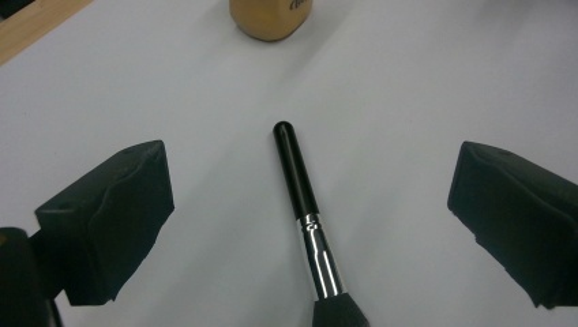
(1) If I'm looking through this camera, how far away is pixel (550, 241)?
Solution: ~0.061 meters
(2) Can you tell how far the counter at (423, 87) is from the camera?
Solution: ~0.256 meters
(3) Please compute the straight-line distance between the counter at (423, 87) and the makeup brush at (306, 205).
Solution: ~0.152 meters
